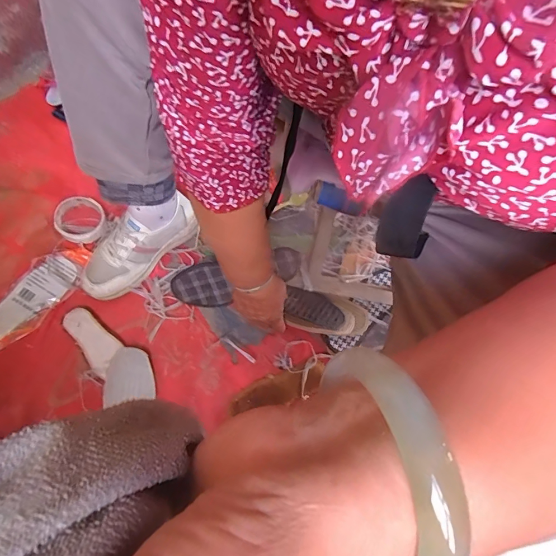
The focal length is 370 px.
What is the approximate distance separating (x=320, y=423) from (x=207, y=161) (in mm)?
269

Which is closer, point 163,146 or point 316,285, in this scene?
point 163,146

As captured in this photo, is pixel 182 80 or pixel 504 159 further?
pixel 182 80

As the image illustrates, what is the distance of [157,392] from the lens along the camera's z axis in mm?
564

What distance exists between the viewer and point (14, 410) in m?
0.54

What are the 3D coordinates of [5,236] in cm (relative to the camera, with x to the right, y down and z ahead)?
(-47.5, -7.1, 62.0)

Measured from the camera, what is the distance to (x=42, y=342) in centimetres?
57.7

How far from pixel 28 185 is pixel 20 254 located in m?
0.14

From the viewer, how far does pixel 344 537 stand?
0.08m

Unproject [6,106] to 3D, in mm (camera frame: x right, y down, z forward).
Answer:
(-577, -361, 777)

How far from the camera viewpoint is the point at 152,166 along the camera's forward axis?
1.661ft

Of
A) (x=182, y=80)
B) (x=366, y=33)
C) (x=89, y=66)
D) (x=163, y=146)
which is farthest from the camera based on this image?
(x=163, y=146)

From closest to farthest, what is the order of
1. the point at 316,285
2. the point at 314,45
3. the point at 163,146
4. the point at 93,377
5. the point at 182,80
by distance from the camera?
the point at 314,45, the point at 182,80, the point at 163,146, the point at 93,377, the point at 316,285

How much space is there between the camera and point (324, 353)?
2.025 feet

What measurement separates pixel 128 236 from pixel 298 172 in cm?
30.3

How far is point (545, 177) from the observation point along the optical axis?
173 millimetres

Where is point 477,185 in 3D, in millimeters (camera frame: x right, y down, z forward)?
(104, -47, 200)

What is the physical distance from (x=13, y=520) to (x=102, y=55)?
398 millimetres

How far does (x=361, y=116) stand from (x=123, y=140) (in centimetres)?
35.8

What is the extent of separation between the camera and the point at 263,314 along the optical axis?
0.56m

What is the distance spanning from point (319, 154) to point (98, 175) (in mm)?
298

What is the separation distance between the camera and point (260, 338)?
0.63m

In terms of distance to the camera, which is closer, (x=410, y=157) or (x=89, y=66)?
(x=410, y=157)
